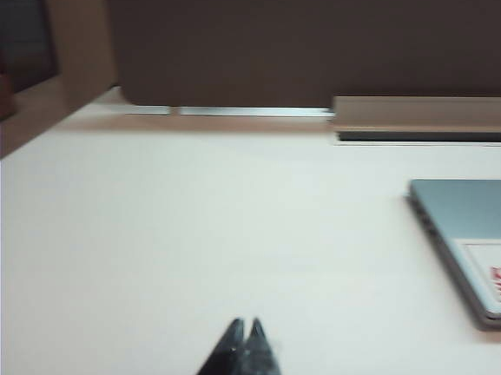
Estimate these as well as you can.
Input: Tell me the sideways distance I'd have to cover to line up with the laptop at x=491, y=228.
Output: right 21.6 cm
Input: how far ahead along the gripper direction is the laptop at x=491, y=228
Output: 26.4 cm
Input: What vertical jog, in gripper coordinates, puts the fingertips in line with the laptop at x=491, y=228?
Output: down 16.3 cm
